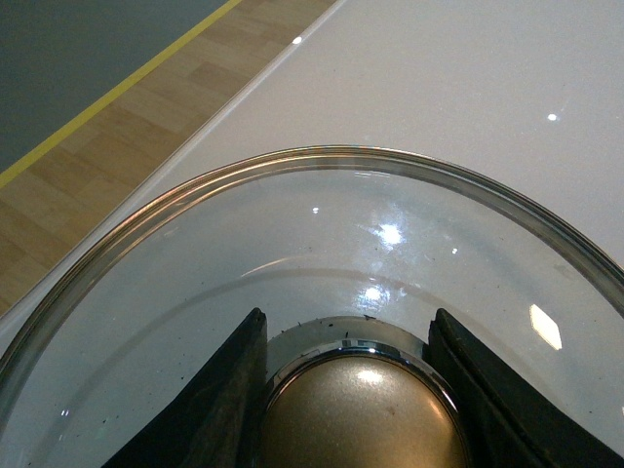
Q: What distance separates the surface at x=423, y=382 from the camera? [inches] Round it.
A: roughly 3 in
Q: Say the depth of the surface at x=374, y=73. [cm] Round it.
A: roughly 29 cm
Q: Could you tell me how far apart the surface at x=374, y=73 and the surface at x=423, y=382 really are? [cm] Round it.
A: roughly 26 cm
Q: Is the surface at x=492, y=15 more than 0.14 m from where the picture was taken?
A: yes
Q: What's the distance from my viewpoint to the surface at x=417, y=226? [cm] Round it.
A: roughly 19 cm
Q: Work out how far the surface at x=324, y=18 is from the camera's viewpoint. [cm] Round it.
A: roughly 32 cm
